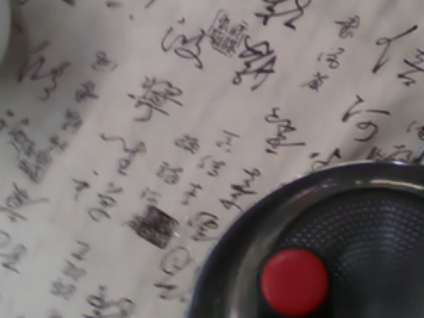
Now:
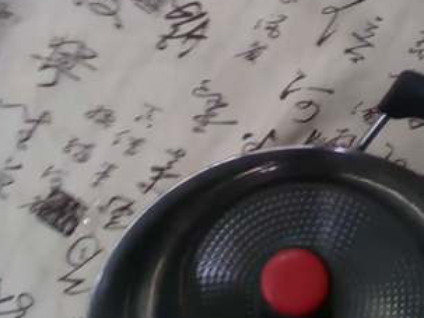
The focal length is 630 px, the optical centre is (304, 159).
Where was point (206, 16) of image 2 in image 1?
[273, 53]
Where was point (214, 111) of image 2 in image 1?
[284, 134]
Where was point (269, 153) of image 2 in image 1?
[335, 169]
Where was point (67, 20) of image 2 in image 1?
[156, 64]
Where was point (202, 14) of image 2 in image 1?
[270, 52]
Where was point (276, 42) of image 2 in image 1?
[335, 72]
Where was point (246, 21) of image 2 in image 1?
[309, 55]
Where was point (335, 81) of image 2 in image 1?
[390, 103]
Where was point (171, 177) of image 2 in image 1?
[249, 193]
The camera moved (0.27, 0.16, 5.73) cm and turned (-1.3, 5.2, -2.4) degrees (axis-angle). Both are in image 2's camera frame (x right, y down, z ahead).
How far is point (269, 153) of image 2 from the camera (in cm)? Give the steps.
Same point in image 1: (335, 169)
Lens distortion: small
With the camera's turn undone = (335, 169) rotated by (1.3, -5.2, 2.4) degrees = (278, 155)
Disparity in x = 278 - 269 = 9 px, too small to triangulate
Estimated depth: about 37.4 cm
